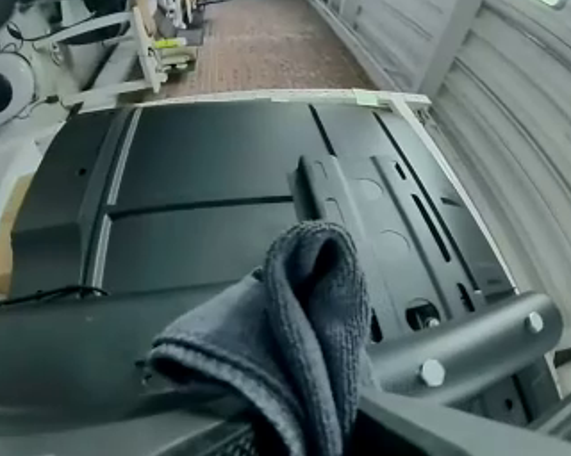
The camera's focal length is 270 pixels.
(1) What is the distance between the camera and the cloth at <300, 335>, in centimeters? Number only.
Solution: 7.7
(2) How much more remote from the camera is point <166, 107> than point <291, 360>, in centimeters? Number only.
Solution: 40.2
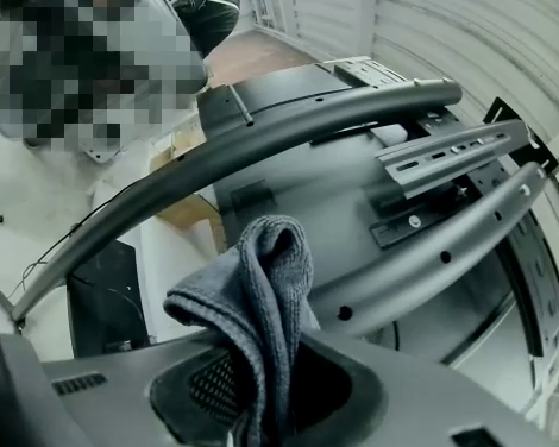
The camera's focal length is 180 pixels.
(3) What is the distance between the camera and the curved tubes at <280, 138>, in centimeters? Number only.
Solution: 20.0
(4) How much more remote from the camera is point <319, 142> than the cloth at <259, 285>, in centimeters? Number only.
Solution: 22.6
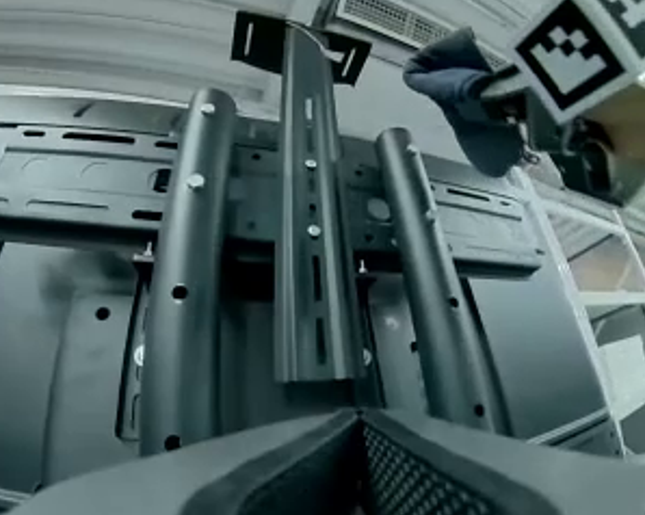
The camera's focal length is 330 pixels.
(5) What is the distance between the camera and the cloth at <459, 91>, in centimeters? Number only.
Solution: 24.3
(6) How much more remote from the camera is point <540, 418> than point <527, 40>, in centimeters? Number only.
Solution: 22.2
